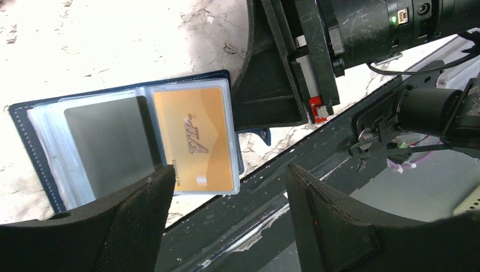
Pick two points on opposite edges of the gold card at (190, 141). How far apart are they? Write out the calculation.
True span: about 5.3 cm
Opposite edges: (162, 145), (227, 136)
Span in the image = sqrt((227 - 162)^2 + (145 - 136)^2) = 66 px
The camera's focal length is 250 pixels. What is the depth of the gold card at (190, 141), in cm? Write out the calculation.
Distance from the camera = focal length * true span / span in the image = 250 * 5.3 / 66 = 20.1 cm
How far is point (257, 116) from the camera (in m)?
0.20
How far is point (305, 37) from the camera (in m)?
0.14
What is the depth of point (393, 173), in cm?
39.3
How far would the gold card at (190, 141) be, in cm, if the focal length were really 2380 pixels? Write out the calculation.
Distance from the camera = focal length * true span / span in the image = 2380 * 5.3 / 66 = 191.1 cm
